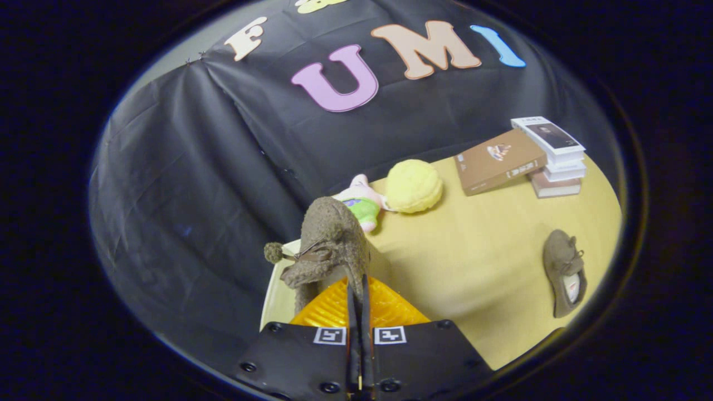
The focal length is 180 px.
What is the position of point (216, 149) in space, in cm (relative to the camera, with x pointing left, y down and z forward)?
(60.5, -27.9, 55.0)

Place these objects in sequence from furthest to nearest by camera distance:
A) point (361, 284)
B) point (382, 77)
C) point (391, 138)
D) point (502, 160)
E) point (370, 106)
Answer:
1. point (391, 138)
2. point (370, 106)
3. point (382, 77)
4. point (502, 160)
5. point (361, 284)

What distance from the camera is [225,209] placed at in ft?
1.906

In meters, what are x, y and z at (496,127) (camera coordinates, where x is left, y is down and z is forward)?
(-0.560, -0.382, 0.528)

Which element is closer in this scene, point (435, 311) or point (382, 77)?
point (435, 311)

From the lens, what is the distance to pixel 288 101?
1.986ft

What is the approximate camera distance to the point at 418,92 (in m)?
0.518

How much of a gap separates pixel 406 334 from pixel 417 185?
41.1 centimetres

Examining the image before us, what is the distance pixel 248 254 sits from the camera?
622 mm

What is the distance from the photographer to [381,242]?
1.547 feet

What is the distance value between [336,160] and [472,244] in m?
0.654

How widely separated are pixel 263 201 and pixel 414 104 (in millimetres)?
770

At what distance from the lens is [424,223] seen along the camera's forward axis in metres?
0.448

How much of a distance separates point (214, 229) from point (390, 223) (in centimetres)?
64.3

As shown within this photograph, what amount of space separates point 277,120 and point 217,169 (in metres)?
0.357

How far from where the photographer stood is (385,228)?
0.500 metres

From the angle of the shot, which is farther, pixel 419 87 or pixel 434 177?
pixel 419 87

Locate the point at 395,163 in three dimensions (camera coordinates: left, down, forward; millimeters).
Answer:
(-149, -219, 760)

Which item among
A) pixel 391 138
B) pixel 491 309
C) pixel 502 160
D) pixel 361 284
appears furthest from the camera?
pixel 391 138

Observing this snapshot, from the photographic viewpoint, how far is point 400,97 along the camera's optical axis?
0.551 m

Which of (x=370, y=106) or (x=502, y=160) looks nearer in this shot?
(x=502, y=160)

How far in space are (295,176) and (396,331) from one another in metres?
0.857

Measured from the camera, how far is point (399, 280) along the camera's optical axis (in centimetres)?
36.5
